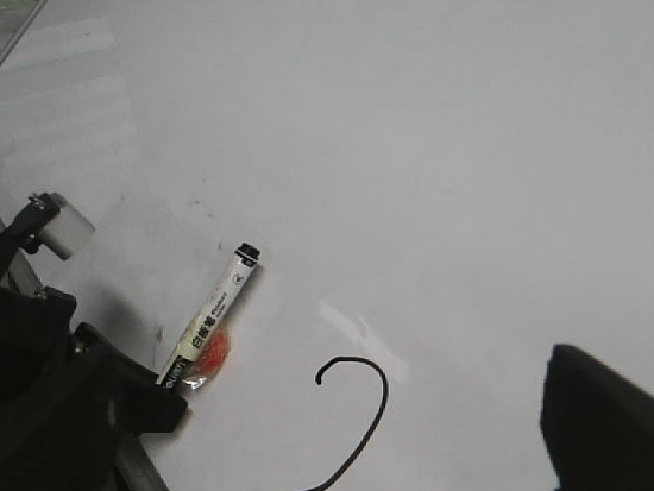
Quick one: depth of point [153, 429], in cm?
36.3 cm.
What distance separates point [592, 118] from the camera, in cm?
29.5 cm.
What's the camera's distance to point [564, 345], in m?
0.265 m.
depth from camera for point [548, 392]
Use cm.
11.5 cm.
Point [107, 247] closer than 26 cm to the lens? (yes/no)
No.
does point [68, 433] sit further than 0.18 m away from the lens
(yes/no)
No.
